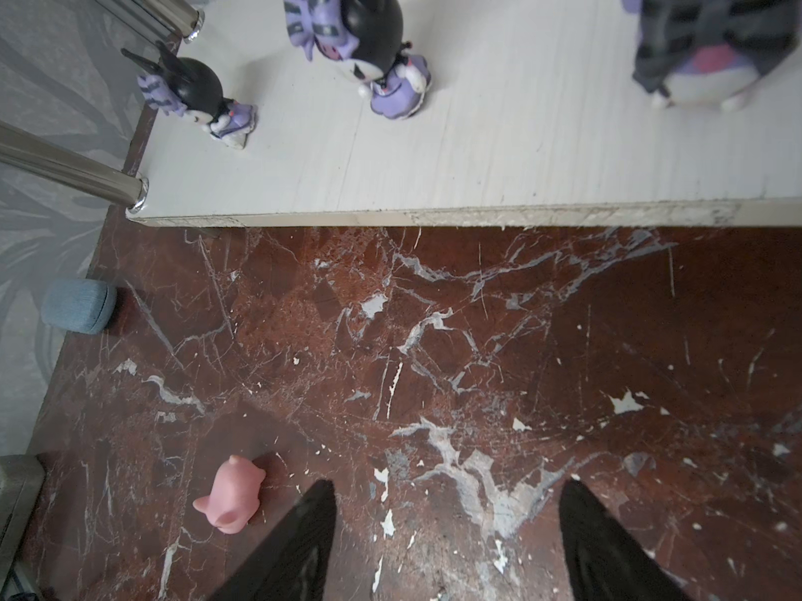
Q: Say how the jaws should travel, in their own frame, to arrive at the pink pig near (230, 506). Reply in plain English.
A: The fingertips need to go 5.5 inches to the left, 5.0 inches down and 3.3 inches forward.
